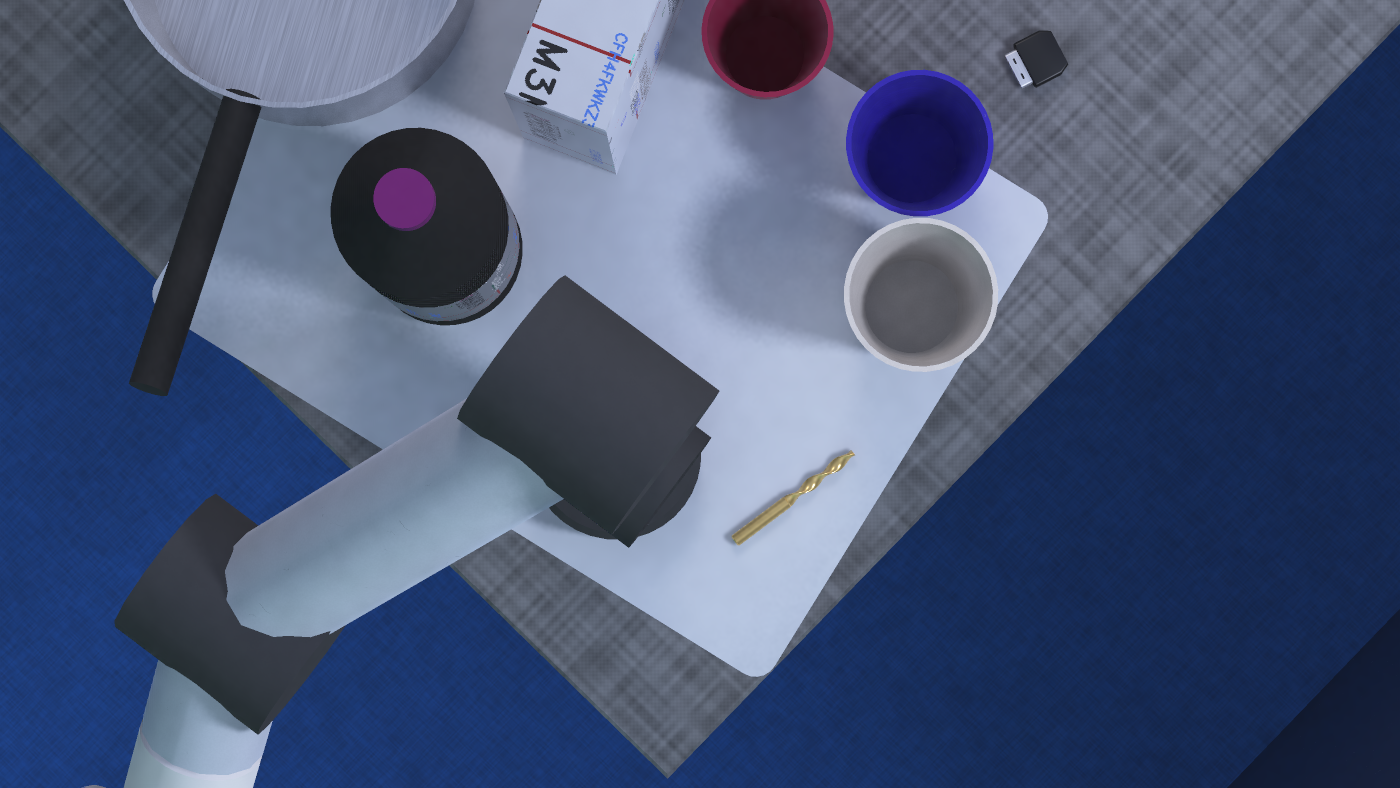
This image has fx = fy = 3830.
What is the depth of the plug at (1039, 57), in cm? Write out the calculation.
Actual span ≈ 3.0 cm
Opposite edges: (1012, 71), (1059, 48)
Apparent span = √((1059 - 1012)² + (71 - 48)²) = 52 px
Distance = focal length · actual span / apparent span = 3830 · 3.0 / 52 = 221.0 cm
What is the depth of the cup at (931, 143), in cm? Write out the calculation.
Actual span ≈ 8.1 cm
Opposite edges: (846, 143), (992, 143)
Apparent span = 992 - 846 = 146 px
Distance = focal length · actual span / apparent span = 3830 · 8.1 / 146 = 212.5 cm
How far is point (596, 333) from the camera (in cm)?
156.0
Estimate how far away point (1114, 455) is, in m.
2.886
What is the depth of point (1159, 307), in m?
2.891
